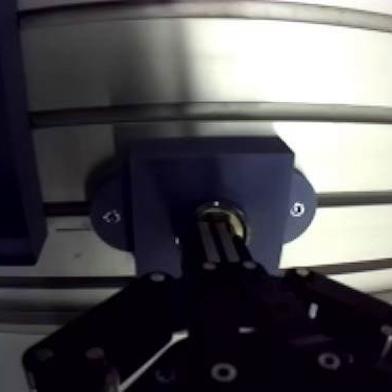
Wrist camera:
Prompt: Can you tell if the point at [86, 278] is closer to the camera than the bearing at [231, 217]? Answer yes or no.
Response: no

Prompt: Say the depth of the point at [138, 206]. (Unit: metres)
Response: It's roughly 0.179 m from the lens.

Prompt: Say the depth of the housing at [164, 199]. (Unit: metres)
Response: Somewhere near 0.179 m.

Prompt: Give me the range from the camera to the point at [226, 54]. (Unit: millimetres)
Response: It's roughly 178 mm from the lens.

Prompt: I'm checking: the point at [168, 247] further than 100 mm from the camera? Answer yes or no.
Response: yes

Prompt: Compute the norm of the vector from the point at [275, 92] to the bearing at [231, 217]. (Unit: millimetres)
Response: Close to 64 mm.

